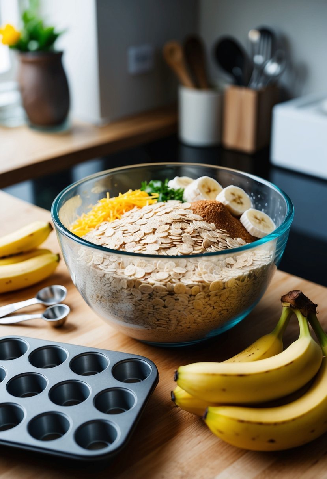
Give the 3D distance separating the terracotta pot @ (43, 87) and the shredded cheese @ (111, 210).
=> The vector from the terracotta pot @ (43, 87) to the shredded cheese @ (111, 210) has a length of 0.706 m.
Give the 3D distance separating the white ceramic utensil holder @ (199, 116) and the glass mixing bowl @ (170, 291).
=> The vector from the white ceramic utensil holder @ (199, 116) to the glass mixing bowl @ (170, 291) has a length of 0.910 m.
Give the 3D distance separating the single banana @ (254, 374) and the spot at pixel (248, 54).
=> The vector from the single banana @ (254, 374) to the spot at pixel (248, 54) has a length of 1.062 m.
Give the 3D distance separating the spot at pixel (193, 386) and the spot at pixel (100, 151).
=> The vector from the spot at pixel (193, 386) to the spot at pixel (100, 151) has a length of 0.930 m.
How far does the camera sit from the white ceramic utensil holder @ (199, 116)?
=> Looking through the camera, the white ceramic utensil holder @ (199, 116) is about 1.796 m away.
